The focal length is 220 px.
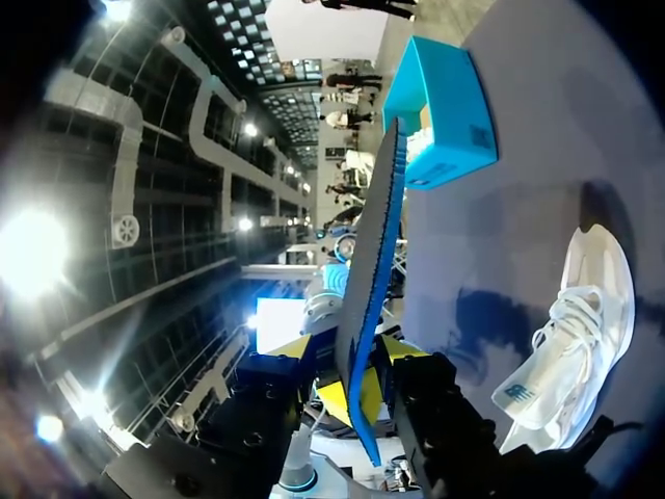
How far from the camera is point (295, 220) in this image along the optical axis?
7.612m

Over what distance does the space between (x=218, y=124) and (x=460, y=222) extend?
23.677 feet

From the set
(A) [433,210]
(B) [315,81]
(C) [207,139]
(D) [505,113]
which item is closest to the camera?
(D) [505,113]

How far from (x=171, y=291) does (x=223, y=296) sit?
2.055 meters

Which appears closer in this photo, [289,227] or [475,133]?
[475,133]

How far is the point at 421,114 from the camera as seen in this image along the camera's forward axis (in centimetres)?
61.2

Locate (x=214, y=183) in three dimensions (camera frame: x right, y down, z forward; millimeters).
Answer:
(-3909, -2127, 5355)

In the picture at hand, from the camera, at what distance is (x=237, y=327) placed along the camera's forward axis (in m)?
6.598

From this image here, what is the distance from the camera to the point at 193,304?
4873 millimetres

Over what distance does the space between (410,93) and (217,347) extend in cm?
750.8

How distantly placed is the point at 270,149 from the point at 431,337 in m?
8.557

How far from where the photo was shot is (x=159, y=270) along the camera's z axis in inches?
148.11

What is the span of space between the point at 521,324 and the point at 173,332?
6.333m

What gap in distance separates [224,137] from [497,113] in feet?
24.056

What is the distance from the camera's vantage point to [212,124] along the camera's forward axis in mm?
4666

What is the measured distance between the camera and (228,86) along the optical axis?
4675 millimetres

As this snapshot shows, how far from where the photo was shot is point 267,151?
24.085 feet

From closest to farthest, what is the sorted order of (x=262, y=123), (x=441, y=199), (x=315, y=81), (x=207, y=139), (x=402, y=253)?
(x=441, y=199), (x=402, y=253), (x=207, y=139), (x=315, y=81), (x=262, y=123)

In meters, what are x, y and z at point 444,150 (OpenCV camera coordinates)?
(0.165, -0.179, 0.315)

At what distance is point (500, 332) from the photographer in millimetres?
314

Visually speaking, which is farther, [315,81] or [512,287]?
[315,81]

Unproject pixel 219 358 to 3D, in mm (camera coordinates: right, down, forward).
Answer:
(-4071, 3281, 5581)

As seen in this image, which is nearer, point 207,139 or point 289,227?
point 207,139
